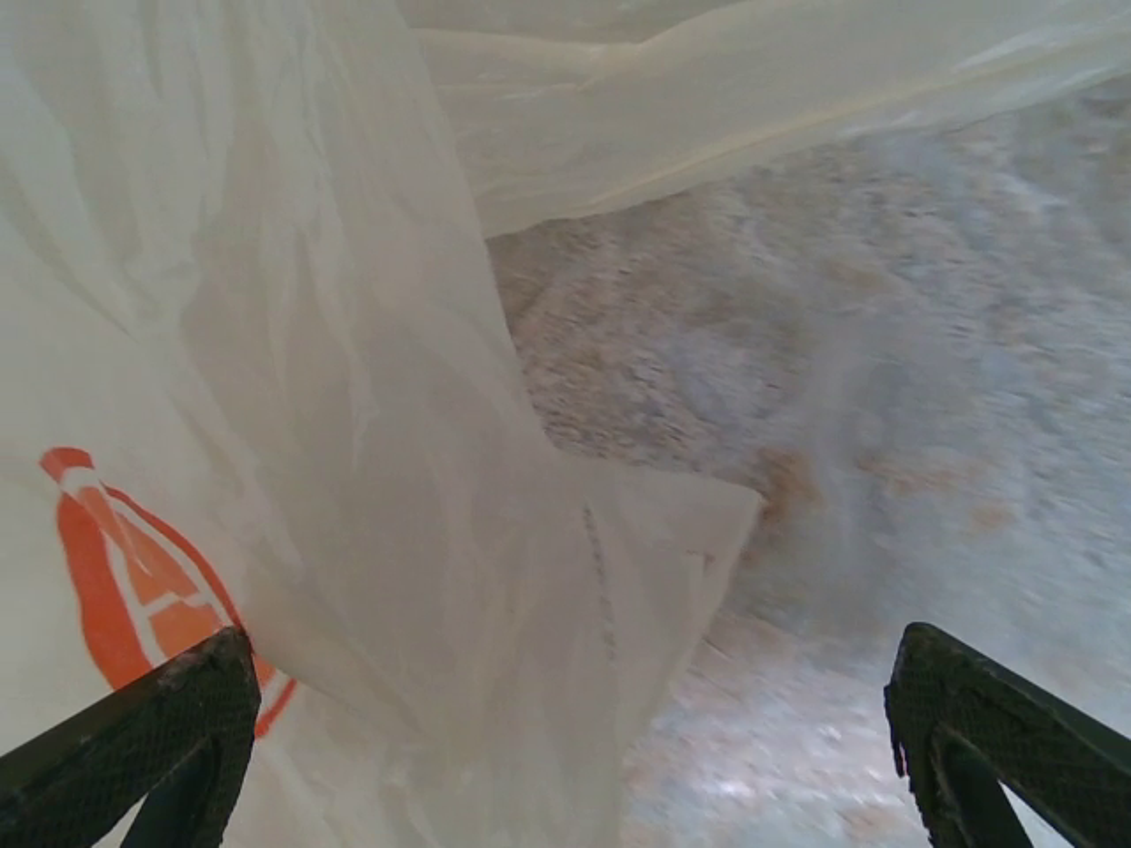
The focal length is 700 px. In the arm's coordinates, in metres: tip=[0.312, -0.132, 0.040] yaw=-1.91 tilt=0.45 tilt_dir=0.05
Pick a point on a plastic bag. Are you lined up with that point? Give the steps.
Plastic bag: pixel (273, 428)
Going straight down, the gripper lands at: (606, 591)
Offset right in the image: about -0.067 m
Offset up in the image: about 0.031 m
Image right, in the arm's axes = (cos(yaw), sin(yaw)) = (cos(-1.91), sin(-1.91)) = (-0.333, -0.943)
Image up, in the arm's axes = (-sin(yaw), cos(yaw)) = (0.943, -0.333)
Move = offset right * image right + offset up * image up = -0.067 * (-0.333, -0.943) + 0.031 * (0.943, -0.333) = (0.052, 0.053) m
Goal = tip + move = (0.312, -0.132) + (0.052, 0.053) = (0.364, -0.079) m
Distance to move = sqrt(0.052^2 + 0.053^2) = 0.074 m
Lined up (within 0.02 m)? 0.074 >= 0.02, so no
